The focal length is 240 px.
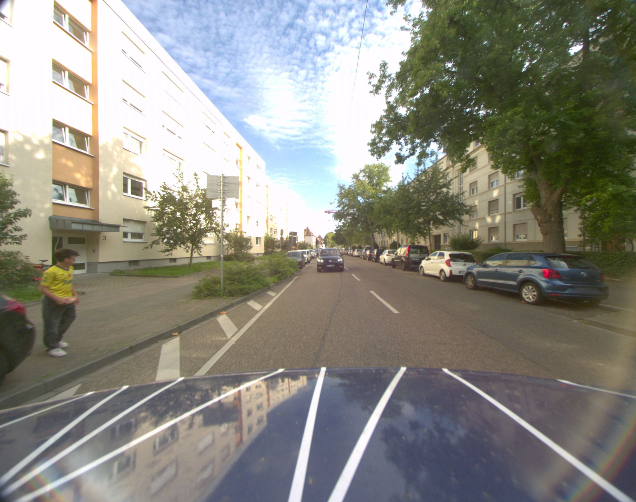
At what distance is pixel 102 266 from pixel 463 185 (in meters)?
38.6

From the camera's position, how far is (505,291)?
6967 millimetres

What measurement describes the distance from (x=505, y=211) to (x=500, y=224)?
144 centimetres

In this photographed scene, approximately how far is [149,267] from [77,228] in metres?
5.78

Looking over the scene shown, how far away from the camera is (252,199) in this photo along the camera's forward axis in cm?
3393

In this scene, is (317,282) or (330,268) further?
(330,268)

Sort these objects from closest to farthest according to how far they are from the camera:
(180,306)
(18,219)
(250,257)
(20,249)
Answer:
(180,306), (18,219), (20,249), (250,257)

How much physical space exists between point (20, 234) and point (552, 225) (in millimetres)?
20574

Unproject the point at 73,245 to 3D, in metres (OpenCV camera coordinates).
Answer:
(-13.00, -0.29, 12.98)

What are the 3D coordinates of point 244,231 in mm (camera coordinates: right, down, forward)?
(-8019, -2098, 26130)

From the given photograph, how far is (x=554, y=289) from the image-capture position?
5675mm

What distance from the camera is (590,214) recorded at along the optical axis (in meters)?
10.4

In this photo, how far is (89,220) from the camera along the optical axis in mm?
12687

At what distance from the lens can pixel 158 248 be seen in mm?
16874

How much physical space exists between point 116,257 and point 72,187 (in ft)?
13.1

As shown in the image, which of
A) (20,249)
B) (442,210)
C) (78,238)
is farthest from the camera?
(442,210)

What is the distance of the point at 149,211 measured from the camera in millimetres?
13692

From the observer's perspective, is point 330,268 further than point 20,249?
Yes

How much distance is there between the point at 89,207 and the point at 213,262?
9858 millimetres

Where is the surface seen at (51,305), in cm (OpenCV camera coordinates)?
(-373, 77, 343)

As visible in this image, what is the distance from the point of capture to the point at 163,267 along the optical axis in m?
17.1

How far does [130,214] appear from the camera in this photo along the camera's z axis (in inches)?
578

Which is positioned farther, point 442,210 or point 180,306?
point 442,210
